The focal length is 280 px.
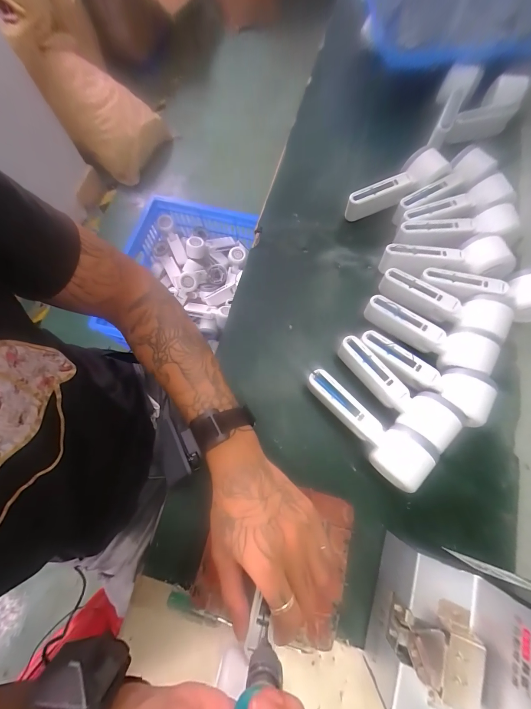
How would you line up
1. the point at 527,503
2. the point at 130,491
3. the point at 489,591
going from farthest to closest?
1. the point at 130,491
2. the point at 527,503
3. the point at 489,591

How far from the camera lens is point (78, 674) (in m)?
0.180

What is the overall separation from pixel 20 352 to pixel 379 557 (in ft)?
1.343

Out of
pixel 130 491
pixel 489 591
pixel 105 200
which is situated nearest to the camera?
pixel 489 591

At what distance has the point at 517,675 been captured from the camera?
0.195m

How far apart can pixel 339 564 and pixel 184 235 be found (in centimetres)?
90.6

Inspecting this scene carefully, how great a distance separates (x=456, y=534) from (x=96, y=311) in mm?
481

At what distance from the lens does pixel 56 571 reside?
2.914ft

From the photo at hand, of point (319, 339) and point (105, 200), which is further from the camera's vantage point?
point (105, 200)

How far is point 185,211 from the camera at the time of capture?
0.805 meters

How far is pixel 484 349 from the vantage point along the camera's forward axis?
0.329 metres

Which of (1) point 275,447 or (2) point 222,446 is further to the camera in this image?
(1) point 275,447

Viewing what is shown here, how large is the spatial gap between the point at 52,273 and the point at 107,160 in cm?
133.9

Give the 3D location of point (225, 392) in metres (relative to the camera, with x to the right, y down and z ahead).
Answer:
(-0.044, 0.042, 0.311)

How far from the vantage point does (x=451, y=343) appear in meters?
0.351

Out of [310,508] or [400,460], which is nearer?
[310,508]

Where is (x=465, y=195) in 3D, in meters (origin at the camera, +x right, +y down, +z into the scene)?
(0.290, -0.230, 0.411)

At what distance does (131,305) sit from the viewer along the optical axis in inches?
12.21

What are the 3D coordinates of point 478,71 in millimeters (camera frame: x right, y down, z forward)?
(342, -452, 455)

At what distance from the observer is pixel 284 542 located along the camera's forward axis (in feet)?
0.778

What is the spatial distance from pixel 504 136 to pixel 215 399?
0.615 metres

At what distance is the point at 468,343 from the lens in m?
0.340

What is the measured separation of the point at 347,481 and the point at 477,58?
67.5cm
